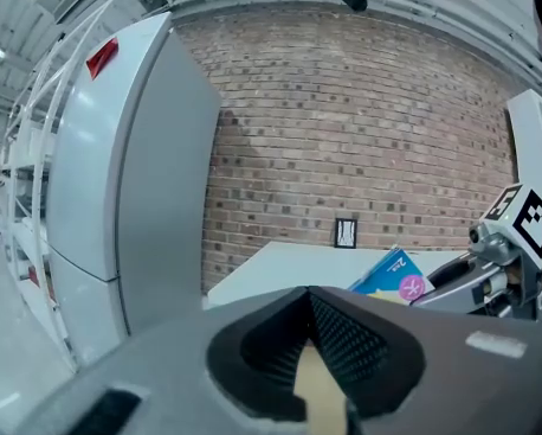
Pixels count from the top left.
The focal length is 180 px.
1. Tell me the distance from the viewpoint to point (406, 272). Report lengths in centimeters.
15.9 cm
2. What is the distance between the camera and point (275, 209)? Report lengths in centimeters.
91.5 cm
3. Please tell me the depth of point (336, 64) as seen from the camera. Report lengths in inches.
31.1 in
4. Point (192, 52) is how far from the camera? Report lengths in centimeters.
96.9 cm
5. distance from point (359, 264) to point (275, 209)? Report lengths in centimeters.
49.0 cm
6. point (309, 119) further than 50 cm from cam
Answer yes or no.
yes
